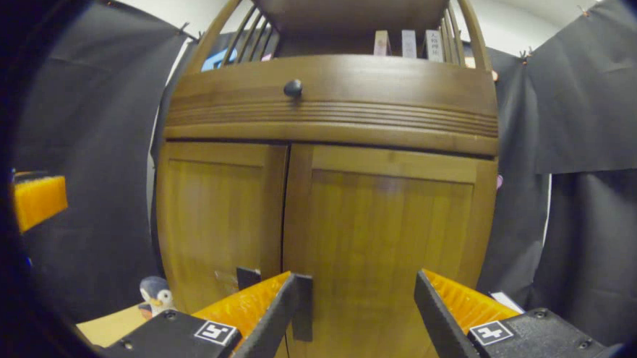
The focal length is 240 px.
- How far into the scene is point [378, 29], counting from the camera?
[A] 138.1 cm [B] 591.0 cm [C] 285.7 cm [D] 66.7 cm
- [D]
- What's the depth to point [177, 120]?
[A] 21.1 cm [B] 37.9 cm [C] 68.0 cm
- [B]
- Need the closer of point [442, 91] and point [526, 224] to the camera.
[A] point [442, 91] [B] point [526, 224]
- [A]
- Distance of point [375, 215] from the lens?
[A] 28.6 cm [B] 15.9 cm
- [A]
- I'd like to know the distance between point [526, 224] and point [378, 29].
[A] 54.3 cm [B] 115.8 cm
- [B]
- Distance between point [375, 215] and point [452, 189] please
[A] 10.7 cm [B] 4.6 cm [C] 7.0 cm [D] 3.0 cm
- [A]
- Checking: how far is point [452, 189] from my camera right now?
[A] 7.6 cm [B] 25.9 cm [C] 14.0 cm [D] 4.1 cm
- [B]
